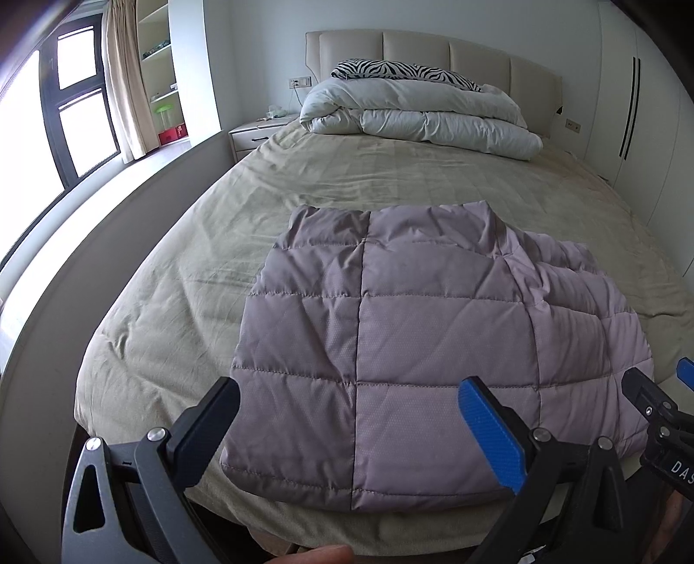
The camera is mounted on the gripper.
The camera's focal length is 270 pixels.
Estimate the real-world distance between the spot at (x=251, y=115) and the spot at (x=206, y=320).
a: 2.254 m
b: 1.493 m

a: 2.254 m

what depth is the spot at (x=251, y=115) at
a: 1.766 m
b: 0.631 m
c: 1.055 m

a: 1.766 m

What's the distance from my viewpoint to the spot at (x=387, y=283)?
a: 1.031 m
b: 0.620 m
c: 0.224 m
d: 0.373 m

c: 0.224 m

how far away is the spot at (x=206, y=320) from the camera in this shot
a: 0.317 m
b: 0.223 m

a: 0.317 m

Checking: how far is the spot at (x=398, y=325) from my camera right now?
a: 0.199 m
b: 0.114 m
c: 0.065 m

a: 0.199 m

